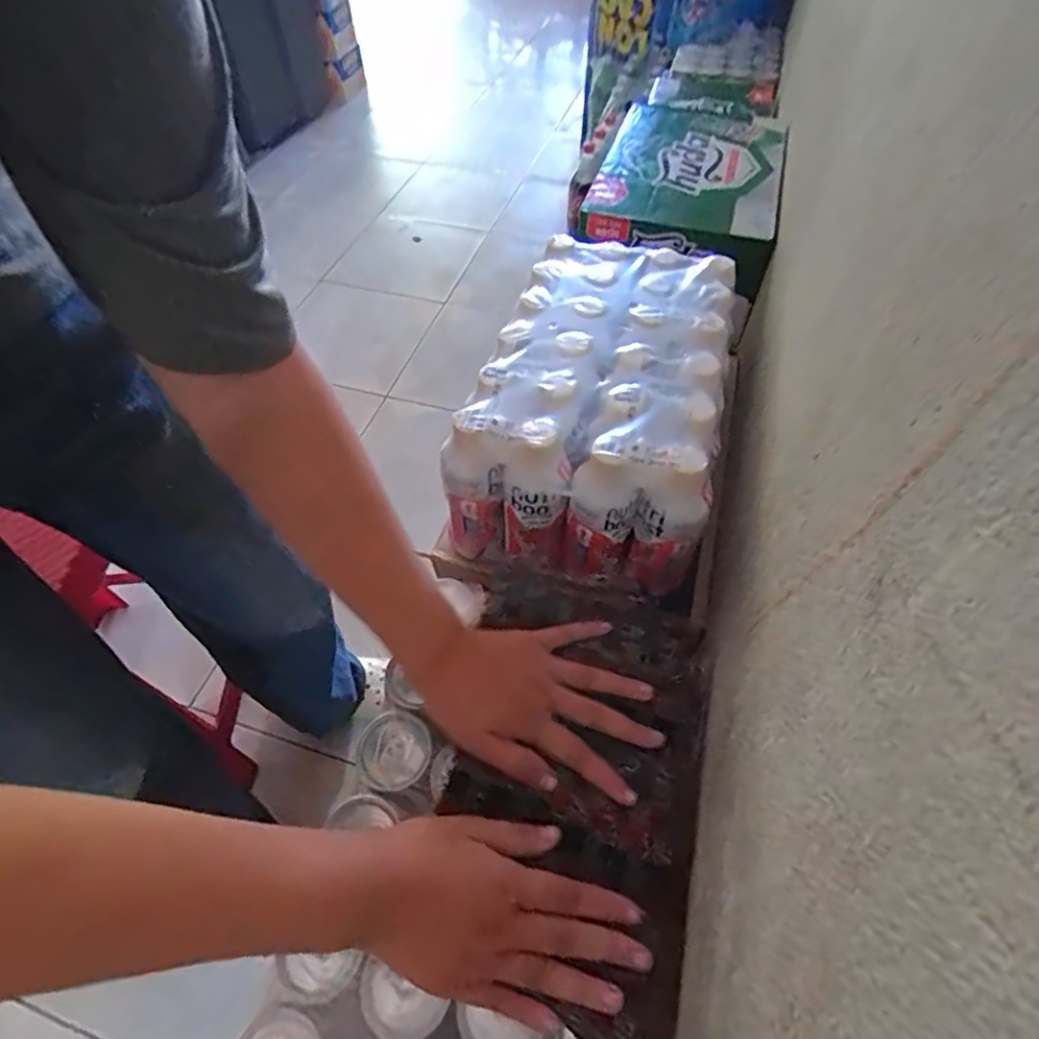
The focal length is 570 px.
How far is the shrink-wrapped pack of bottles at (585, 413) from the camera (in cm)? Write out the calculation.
Opposite edges: (615, 242), (569, 577)
True size ≈ 33.9 cm
Apparent size = √((615 - 569)² + (577 - 242)²) = 338 px
Distance from the camera = focal length × true size / apparent size = 570 × 33.9 / 338 = 57.2 cm
